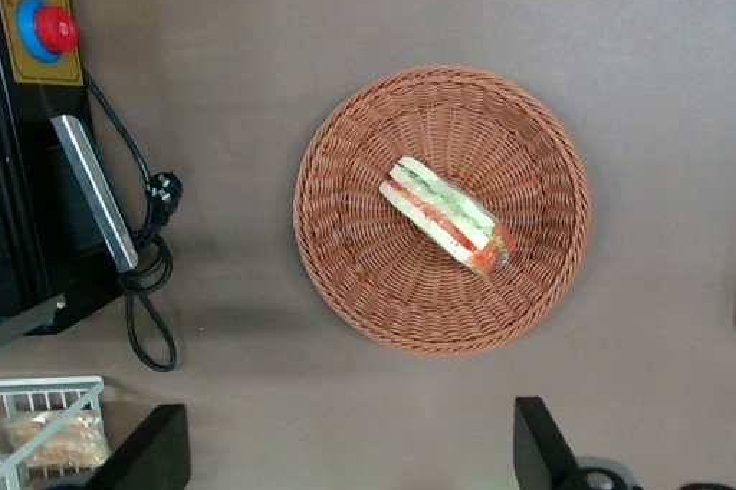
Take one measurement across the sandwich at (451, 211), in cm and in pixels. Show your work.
True size ≈ 5.1 cm
Edges: (430, 236), (467, 194)
Apparent size = √((467 − 430)² + (236 − 194)²) = 56 px
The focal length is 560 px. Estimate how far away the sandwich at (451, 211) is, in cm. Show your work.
Distance = focal length × true size / apparent size = 560 × 5.1 / 56 = 51.0 cm
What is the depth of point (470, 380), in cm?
65.0
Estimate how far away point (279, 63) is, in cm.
57.9
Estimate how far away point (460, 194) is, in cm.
51.3
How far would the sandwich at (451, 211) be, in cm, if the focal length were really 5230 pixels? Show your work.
Distance = focal length × true size / apparent size = 5230 × 5.1 / 56 = 476.3 cm
